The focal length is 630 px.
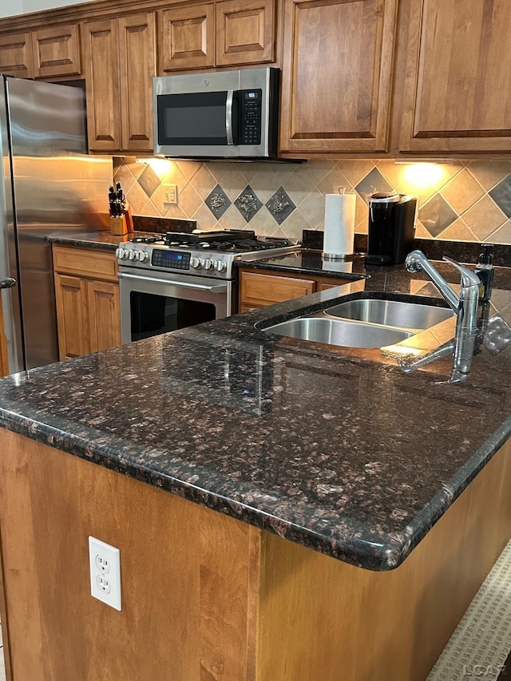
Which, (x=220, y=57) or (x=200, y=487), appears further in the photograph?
(x=220, y=57)

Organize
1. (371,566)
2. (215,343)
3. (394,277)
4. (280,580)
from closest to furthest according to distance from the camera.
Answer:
(371,566) < (280,580) < (215,343) < (394,277)

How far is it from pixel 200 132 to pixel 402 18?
1130mm

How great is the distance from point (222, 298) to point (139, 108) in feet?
4.24

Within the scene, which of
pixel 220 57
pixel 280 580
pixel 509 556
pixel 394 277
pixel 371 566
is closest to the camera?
pixel 371 566

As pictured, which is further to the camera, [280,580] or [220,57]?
[220,57]

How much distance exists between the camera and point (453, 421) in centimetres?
97

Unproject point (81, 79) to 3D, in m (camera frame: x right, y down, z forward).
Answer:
(-1.03, -1.55, 3.74)

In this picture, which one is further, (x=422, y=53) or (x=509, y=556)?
(x=422, y=53)

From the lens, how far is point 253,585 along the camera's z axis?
0.79m

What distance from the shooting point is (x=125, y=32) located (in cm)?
348

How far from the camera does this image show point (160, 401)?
104 cm

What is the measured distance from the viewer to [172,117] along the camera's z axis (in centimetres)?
337

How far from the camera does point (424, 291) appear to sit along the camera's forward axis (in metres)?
2.24

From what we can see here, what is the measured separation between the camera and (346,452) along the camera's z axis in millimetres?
859

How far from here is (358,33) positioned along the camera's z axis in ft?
9.25

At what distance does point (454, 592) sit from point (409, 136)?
1.93m

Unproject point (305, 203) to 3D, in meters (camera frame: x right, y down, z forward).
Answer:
(0.28, -0.75, 3.47)

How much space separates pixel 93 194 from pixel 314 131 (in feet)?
5.43

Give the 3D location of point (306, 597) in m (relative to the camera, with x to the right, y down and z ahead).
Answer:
(0.07, 0.37, 0.90)

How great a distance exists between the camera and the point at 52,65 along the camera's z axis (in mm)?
3797

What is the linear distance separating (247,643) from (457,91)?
8.21 ft

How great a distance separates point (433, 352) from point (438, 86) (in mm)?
1768
